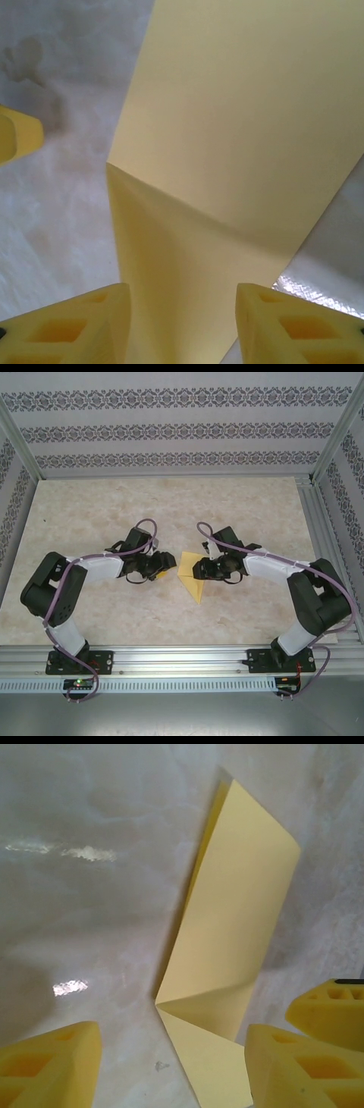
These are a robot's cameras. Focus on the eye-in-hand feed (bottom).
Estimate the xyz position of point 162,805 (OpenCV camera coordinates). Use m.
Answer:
(-0.007, -0.042, 0.105)

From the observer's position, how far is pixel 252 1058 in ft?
0.284

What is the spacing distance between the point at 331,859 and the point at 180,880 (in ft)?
0.584

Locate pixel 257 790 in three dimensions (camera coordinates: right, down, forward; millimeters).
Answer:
(36, -65, 143)

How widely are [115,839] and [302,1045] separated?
0.080m

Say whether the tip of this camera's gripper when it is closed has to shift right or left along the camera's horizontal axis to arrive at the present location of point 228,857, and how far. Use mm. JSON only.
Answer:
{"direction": "right", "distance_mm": 25}

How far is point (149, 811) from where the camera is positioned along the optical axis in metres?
0.101

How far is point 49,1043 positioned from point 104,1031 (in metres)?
0.045

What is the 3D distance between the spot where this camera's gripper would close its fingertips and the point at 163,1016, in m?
0.049

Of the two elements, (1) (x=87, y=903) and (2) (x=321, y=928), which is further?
(2) (x=321, y=928)

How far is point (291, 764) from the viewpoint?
159 mm

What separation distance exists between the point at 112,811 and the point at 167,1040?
4.36 inches

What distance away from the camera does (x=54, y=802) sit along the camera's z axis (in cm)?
7.8

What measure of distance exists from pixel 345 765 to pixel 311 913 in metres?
0.108

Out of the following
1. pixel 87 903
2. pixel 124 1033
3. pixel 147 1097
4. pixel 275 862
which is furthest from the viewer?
pixel 275 862

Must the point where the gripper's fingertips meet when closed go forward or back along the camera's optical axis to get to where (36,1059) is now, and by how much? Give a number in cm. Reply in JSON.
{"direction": "back", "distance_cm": 2.4}

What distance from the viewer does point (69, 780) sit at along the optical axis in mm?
79

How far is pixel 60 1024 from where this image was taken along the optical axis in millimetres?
100

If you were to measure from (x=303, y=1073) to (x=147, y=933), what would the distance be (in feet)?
0.240

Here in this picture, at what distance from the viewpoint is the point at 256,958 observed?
197 millimetres

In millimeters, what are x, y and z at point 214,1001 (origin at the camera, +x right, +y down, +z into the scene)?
(19, 44, 173)

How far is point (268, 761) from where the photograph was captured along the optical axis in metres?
0.143

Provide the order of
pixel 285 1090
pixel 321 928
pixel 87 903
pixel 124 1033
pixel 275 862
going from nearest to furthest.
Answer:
pixel 285 1090
pixel 87 903
pixel 124 1033
pixel 275 862
pixel 321 928

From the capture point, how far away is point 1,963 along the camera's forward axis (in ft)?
0.262

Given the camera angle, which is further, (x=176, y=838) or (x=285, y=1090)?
(x=176, y=838)

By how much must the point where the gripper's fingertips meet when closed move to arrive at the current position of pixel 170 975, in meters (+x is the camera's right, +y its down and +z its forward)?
(-0.003, -0.012, 0.043)

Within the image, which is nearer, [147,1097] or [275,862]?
[147,1097]
